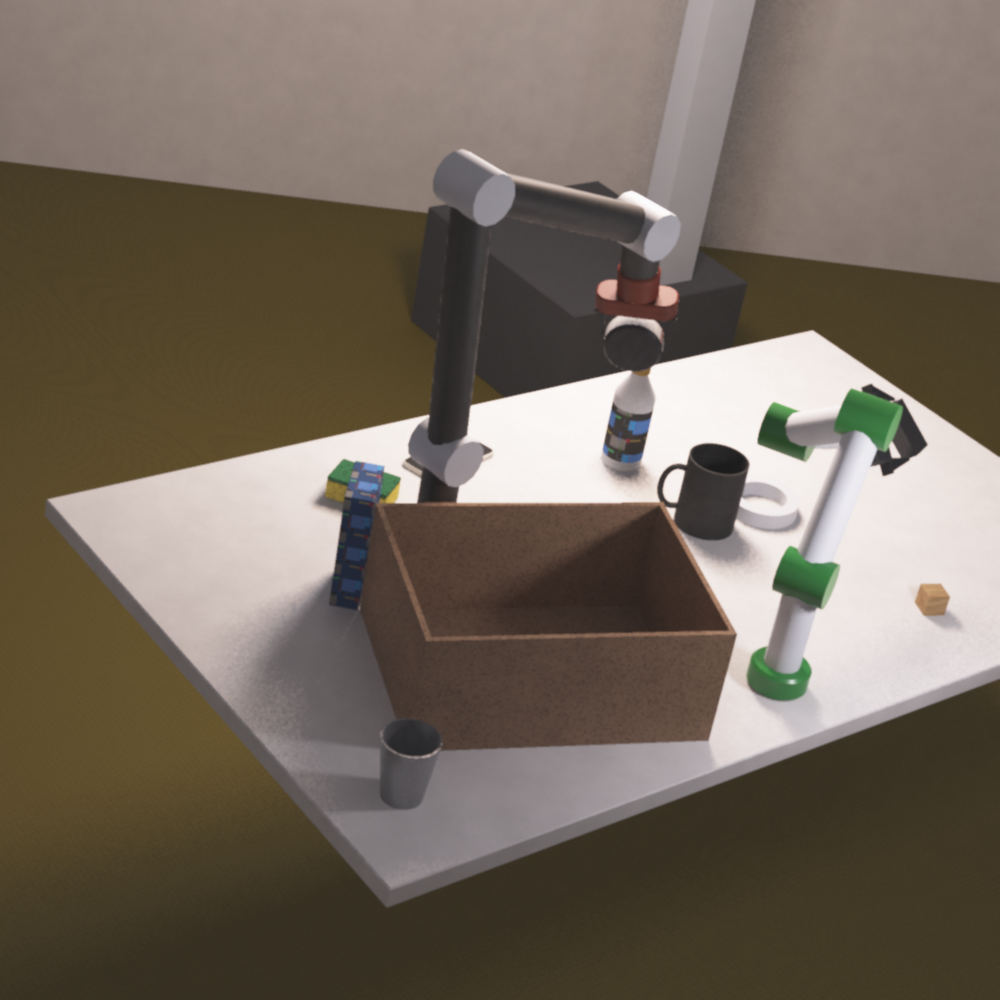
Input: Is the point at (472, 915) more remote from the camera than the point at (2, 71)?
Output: no
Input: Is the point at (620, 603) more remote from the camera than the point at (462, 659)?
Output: yes
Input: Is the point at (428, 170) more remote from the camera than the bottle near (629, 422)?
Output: yes
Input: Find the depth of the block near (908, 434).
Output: 3.09 m or so.
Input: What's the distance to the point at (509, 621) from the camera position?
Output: It's roughly 2.92 m from the lens.
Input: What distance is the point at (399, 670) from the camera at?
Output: 2.69 m, roughly.
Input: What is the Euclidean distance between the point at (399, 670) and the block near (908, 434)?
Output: Looks like 0.87 m.
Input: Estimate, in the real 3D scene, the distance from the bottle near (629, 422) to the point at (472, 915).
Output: It comes to 0.85 m.
